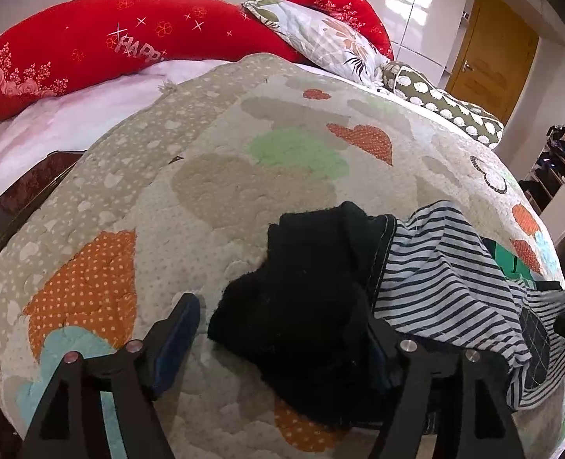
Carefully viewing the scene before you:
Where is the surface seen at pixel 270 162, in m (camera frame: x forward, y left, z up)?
(0.208, 0.010, 0.060)

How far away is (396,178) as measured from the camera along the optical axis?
0.234 meters

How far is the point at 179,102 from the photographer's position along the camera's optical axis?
10.00 inches

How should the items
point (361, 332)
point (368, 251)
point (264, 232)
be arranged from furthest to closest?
1. point (264, 232)
2. point (368, 251)
3. point (361, 332)

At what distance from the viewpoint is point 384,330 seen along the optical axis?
0.081 metres

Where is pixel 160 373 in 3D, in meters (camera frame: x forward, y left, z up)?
(0.060, 0.039, -0.046)

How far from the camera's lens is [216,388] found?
3.47 inches

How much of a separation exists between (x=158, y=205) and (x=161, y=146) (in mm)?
81

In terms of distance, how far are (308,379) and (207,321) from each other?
0.056 m

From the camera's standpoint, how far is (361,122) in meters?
0.314

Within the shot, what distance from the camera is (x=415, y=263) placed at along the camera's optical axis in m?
0.127

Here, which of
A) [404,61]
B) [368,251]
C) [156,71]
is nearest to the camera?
[368,251]

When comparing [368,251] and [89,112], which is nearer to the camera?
[368,251]

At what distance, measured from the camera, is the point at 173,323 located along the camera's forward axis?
0.271 feet

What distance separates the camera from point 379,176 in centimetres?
22.8

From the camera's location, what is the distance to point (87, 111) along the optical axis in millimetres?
256

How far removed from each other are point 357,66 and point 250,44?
0.275m

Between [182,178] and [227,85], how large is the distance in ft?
0.772

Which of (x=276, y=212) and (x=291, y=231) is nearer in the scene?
(x=291, y=231)

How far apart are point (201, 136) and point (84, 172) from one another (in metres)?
0.122

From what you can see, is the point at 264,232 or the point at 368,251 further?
the point at 264,232

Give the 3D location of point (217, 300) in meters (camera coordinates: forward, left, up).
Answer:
(0.118, 0.033, -0.037)

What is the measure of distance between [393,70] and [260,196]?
640mm
